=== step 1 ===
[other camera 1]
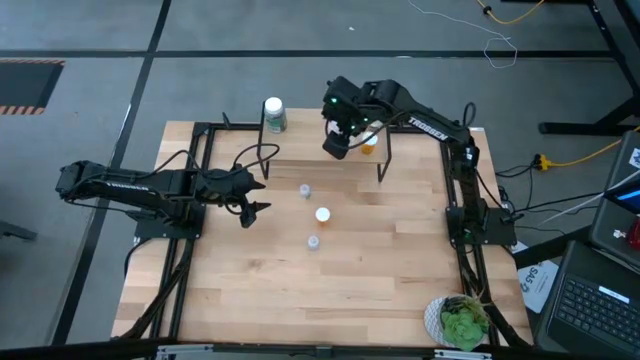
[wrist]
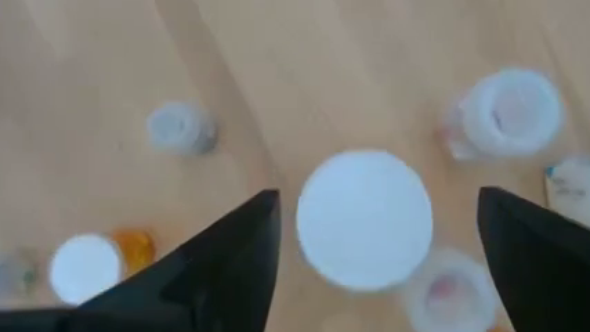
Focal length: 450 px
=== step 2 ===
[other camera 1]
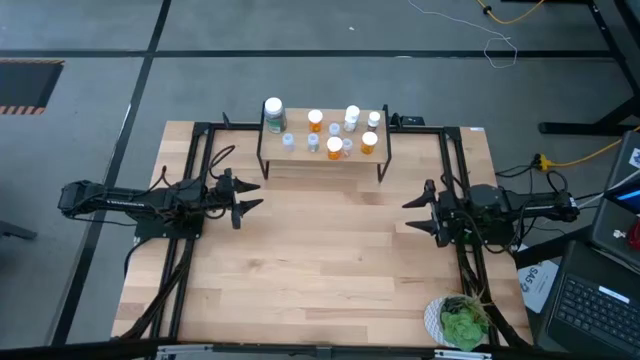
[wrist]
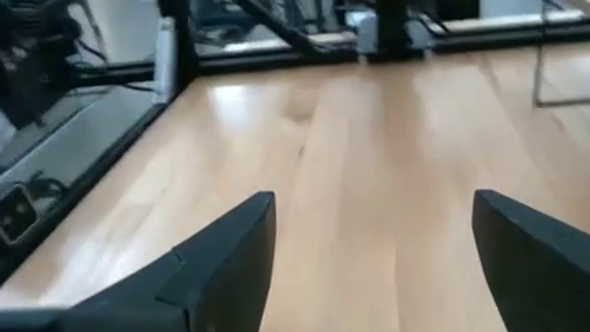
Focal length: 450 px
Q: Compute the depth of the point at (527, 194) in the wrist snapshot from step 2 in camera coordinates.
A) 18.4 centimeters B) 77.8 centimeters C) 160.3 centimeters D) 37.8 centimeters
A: D
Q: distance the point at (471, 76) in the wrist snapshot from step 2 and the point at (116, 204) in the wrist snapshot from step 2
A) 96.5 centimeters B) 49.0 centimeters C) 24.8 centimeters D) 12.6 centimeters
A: B
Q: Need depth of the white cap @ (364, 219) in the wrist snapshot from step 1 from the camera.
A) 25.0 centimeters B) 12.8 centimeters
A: B
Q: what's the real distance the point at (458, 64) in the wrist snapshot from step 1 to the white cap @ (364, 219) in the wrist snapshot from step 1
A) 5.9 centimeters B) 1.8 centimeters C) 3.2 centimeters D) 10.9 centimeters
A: D
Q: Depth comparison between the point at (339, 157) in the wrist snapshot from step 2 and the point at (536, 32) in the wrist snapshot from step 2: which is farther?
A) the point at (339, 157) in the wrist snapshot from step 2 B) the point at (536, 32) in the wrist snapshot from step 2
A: B
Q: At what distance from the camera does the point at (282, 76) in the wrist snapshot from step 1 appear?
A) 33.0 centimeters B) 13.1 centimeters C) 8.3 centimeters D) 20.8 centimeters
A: D
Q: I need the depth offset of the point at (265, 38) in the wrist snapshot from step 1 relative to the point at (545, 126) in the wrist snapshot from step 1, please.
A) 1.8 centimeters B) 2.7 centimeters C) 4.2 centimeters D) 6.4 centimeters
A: D
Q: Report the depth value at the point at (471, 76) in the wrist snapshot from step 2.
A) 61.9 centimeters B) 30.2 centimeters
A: A
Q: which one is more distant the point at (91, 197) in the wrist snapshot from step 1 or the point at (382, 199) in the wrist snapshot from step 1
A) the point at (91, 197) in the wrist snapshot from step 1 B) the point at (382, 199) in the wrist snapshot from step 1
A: A
